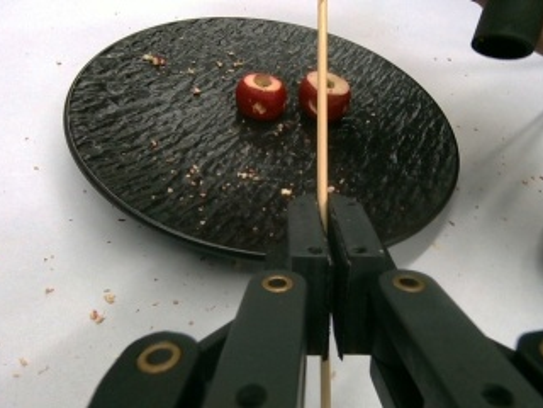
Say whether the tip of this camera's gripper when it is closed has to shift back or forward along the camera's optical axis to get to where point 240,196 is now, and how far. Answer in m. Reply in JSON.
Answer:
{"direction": "forward", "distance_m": 0.055}

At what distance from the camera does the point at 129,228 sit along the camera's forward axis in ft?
0.535

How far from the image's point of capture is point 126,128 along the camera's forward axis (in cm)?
18.2

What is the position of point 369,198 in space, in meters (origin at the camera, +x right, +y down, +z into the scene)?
(0.047, -0.003, 0.176)

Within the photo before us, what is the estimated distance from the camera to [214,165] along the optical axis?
18.0cm

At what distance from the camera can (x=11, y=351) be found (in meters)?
0.125

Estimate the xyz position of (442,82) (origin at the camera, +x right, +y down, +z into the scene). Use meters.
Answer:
(0.141, -0.100, 0.298)

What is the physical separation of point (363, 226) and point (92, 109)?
154 mm

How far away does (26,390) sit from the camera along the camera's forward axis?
4.62 inches

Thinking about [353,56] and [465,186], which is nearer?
[465,186]

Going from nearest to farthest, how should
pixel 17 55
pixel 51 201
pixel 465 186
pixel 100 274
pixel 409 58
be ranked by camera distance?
pixel 100 274 < pixel 51 201 < pixel 465 186 < pixel 17 55 < pixel 409 58

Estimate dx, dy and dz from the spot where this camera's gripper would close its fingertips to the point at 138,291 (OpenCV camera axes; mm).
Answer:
(-66, 28, 32)

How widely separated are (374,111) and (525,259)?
0.118 meters

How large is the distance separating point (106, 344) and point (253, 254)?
0.060 meters

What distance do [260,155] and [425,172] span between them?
0.086 metres

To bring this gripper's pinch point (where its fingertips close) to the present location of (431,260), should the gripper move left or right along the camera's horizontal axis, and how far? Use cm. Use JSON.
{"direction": "right", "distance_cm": 6.3}

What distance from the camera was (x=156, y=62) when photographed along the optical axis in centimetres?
22.4

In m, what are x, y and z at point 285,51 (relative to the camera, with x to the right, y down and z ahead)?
(0.010, -0.108, 0.261)

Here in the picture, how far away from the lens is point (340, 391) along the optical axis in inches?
5.02

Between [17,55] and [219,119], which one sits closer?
[219,119]

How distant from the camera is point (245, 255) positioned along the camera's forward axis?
13.5 centimetres

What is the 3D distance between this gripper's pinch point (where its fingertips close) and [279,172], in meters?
0.077

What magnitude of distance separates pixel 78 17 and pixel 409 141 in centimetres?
26.1

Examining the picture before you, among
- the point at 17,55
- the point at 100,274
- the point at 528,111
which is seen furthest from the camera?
the point at 528,111

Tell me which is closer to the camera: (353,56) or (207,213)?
(207,213)

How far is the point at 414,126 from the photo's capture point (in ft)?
0.713
